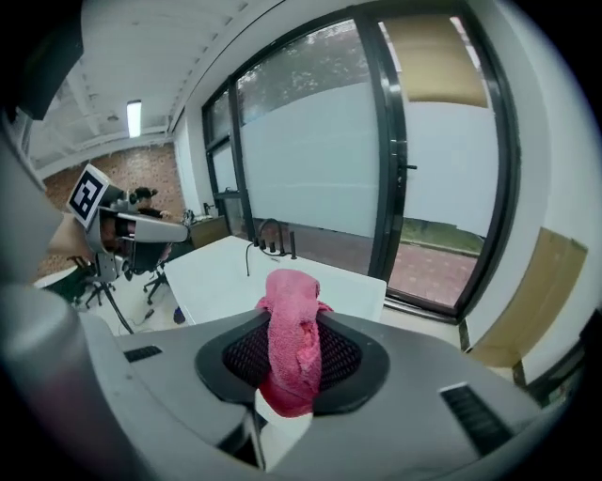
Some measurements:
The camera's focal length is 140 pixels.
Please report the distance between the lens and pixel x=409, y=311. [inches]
37.7
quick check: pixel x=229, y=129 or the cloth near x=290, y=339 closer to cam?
cloth near x=290, y=339
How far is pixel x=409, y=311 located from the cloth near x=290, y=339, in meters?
1.394
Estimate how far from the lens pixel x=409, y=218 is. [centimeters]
86.4
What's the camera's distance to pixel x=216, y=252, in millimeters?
1179
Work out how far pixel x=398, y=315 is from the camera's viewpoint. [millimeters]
989
